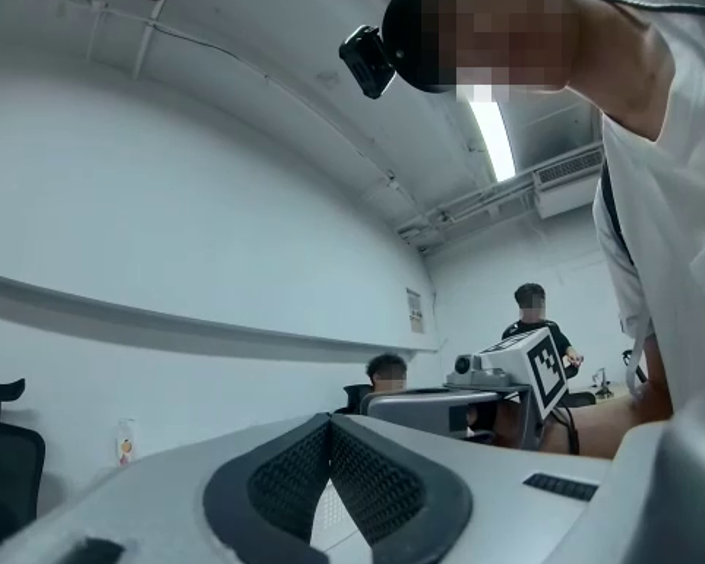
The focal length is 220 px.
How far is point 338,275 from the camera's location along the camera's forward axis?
190.2 cm

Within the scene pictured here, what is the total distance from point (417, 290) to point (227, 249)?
8.932 feet

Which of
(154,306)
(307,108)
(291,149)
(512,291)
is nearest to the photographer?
(154,306)

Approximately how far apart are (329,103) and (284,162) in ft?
2.229

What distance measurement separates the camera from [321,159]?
216.2 cm

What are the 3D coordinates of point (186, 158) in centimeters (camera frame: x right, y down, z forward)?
(-103.5, -83.0, 110.6)

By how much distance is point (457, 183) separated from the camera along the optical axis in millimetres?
2726

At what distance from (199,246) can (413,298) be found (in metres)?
2.662

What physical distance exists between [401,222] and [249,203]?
90.65 inches

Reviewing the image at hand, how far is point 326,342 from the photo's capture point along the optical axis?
1708 millimetres

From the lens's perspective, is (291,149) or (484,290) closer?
(291,149)

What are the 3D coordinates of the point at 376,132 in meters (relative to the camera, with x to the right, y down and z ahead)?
(0.259, -1.490, 1.999)

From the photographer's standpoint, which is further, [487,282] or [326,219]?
[487,282]

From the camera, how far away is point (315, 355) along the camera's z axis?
1564 millimetres

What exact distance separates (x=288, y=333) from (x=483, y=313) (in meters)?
2.496

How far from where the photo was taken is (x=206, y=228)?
1089 millimetres

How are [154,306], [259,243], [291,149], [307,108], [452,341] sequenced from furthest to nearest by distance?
[452,341] > [291,149] > [307,108] > [259,243] > [154,306]

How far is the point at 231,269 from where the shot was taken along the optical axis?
1.134 metres

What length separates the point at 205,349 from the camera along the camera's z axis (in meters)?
0.975

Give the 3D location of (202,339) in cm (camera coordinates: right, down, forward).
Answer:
(-79.5, 29.6, 98.3)

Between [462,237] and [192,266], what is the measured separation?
3.160 m

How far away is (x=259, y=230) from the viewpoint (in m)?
1.402

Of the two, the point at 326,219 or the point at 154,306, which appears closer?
the point at 154,306
